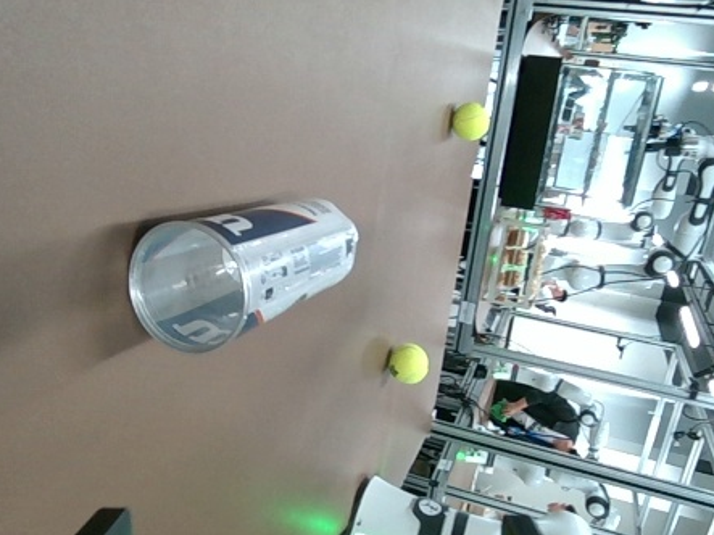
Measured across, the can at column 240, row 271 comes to 2.6 inches.
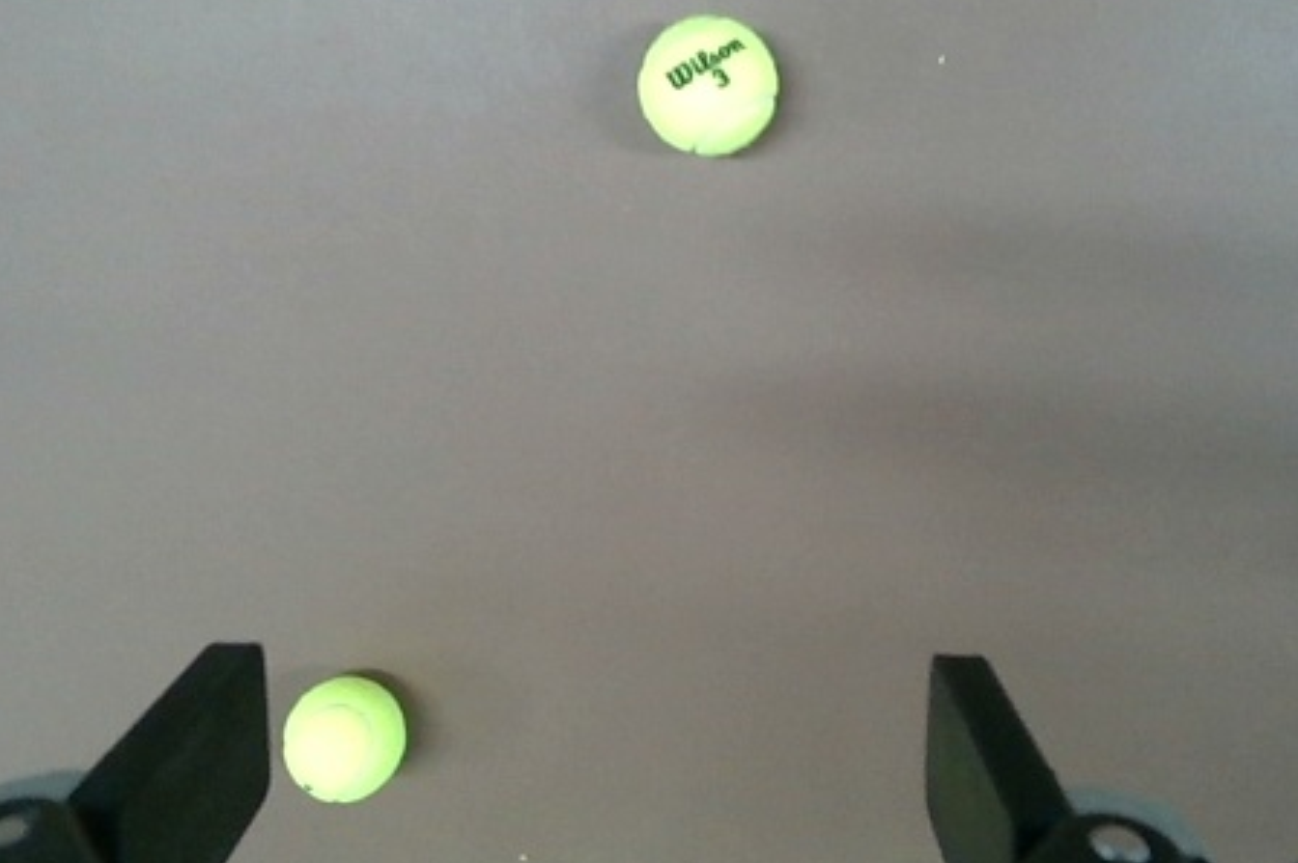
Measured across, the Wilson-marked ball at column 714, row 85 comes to 2.8 inches.
